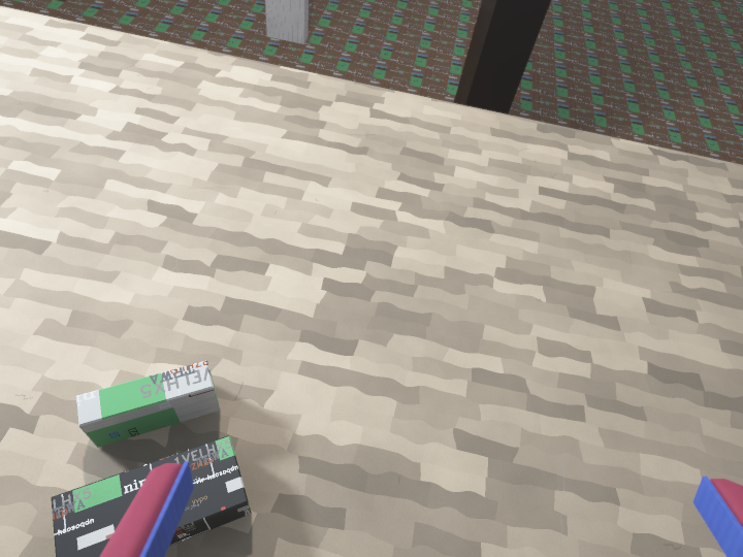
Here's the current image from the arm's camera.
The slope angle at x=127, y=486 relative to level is 0 degrees.
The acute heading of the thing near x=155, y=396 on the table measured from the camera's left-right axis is 22 degrees.
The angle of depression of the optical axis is 53 degrees.
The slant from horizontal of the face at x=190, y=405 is 90 degrees.
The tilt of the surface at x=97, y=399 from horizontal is 0 degrees.
